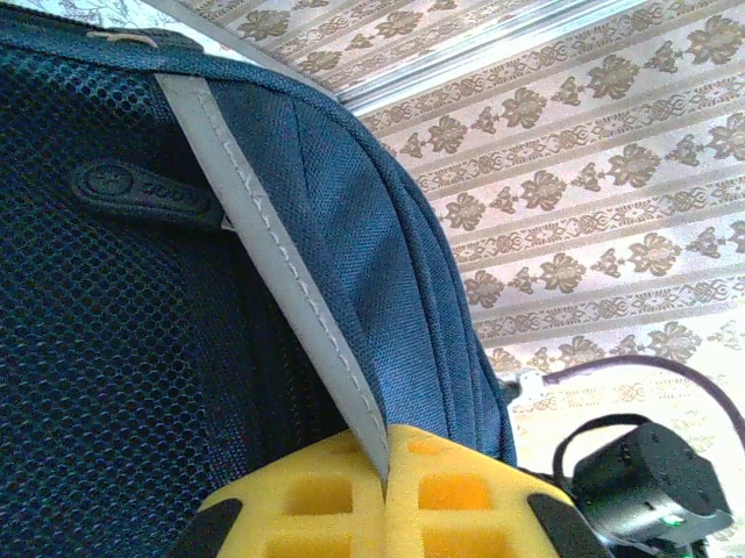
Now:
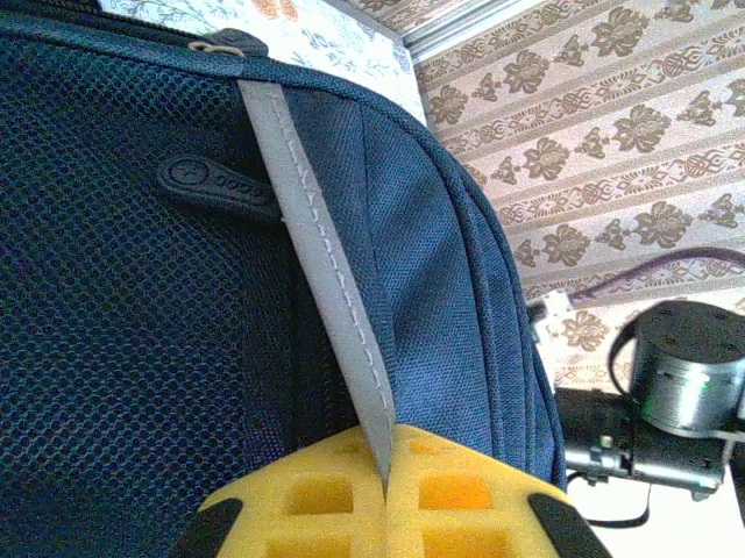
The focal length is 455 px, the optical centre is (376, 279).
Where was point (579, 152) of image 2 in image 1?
[493, 207]
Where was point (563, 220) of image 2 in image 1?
[481, 266]
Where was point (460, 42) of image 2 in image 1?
[389, 103]
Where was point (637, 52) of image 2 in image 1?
[538, 126]
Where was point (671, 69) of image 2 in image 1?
[565, 142]
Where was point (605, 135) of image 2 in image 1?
[515, 194]
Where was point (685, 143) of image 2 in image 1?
[578, 204]
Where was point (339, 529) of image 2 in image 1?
on the gripper
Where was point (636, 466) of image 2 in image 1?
hidden
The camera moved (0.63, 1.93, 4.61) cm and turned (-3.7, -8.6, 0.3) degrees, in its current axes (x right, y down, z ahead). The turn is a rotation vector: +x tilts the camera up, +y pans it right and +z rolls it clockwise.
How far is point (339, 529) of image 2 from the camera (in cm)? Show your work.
Same point in image 1: it moves with the camera, so can't triangulate
Depth: about 5.8 cm
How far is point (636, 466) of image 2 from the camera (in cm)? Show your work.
Same point in image 1: hidden, so can't triangulate
Depth: about 28.7 cm
